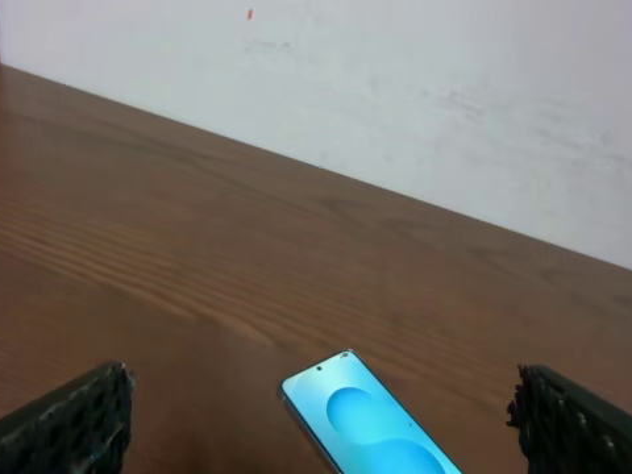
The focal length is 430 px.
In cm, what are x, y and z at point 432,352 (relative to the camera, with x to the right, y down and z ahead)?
(9.9, 9.8, 36.0)

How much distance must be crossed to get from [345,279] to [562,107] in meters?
0.368

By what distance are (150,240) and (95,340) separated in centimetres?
11.9

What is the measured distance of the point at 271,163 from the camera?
1.916 feet

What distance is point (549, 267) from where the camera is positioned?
556 mm

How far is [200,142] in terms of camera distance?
0.577 m

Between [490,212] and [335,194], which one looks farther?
[490,212]

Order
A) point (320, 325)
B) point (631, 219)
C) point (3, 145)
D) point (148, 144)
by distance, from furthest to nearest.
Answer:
1. point (631, 219)
2. point (148, 144)
3. point (3, 145)
4. point (320, 325)

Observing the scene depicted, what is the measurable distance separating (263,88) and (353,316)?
0.352 metres

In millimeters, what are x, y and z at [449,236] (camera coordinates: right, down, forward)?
(172, -1, 548)

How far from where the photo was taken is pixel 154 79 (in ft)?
1.937

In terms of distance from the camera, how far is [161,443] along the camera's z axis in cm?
23.9

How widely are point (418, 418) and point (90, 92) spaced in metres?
0.604

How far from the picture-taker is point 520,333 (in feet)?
1.366

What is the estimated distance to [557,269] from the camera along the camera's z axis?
0.559m

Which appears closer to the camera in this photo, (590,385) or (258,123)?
(590,385)

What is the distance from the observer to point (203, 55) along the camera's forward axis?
566mm
